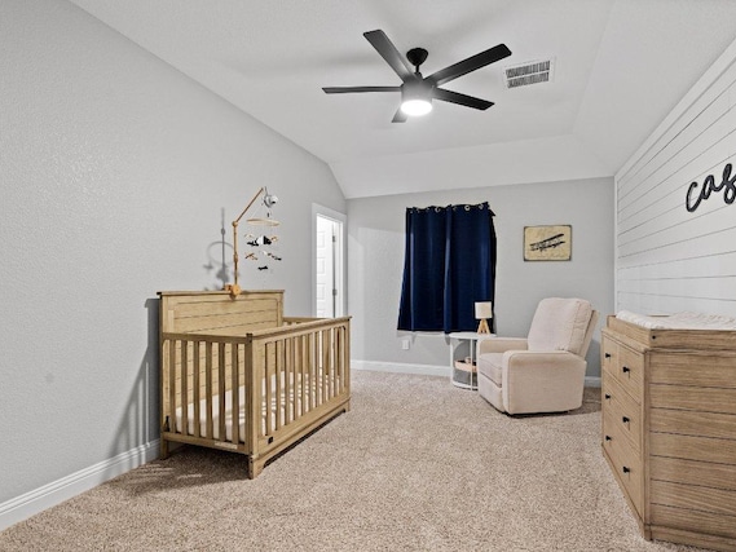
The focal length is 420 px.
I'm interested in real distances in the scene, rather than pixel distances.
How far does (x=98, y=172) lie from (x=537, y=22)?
2.45m

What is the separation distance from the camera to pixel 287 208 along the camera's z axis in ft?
13.2

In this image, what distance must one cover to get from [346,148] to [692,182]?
2.93 metres

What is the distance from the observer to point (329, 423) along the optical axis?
10.5 feet

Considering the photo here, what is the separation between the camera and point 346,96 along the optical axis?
3118mm

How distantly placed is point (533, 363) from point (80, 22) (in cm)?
360

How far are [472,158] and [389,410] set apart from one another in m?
2.65

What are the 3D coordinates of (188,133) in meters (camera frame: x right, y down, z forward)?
(-1.21, -0.96, 2.87)

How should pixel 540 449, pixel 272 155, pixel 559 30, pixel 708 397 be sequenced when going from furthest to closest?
1. pixel 272 155
2. pixel 540 449
3. pixel 559 30
4. pixel 708 397

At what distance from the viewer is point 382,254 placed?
5.13 metres

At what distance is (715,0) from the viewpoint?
176 cm

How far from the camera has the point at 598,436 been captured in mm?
2901

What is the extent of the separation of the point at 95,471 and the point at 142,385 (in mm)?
482

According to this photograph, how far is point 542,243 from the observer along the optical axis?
4473mm

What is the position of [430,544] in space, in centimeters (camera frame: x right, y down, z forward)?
(25, 110, 172)

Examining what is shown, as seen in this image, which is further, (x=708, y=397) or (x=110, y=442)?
(x=110, y=442)

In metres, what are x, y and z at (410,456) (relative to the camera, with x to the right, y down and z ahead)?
(0.26, 1.11, 2.59)

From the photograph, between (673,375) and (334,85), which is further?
(334,85)

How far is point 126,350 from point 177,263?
2.07 ft

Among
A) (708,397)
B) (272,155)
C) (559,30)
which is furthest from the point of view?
(272,155)

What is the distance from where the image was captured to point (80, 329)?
2.20 meters

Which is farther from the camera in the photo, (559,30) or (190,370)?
(190,370)

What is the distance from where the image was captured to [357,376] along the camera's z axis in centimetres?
480
